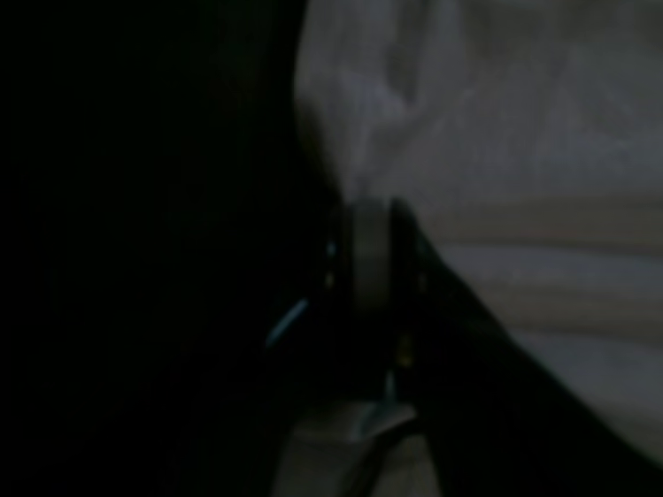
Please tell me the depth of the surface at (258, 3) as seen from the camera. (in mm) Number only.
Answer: 108
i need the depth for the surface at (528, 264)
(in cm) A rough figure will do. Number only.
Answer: 13
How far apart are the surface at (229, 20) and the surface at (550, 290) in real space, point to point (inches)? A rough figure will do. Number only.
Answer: 4
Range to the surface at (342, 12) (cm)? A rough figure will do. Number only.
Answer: 11
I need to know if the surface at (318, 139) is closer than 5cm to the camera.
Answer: No.
